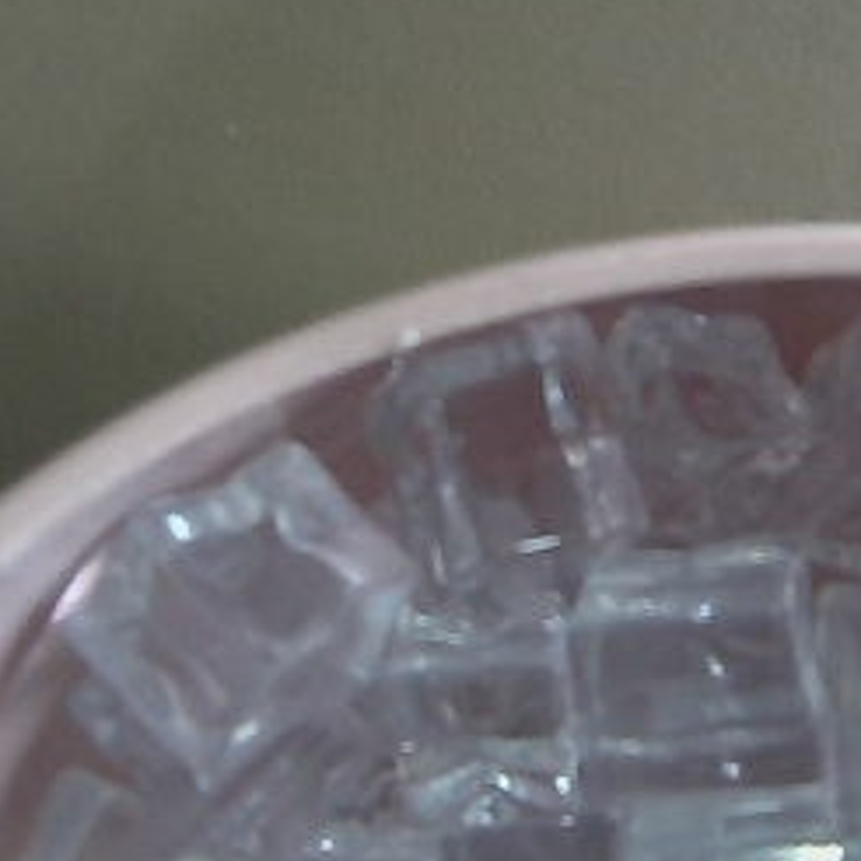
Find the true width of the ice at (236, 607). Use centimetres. 2.9 centimetres or so.
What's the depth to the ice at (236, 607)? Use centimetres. 15.6 centimetres from the camera.
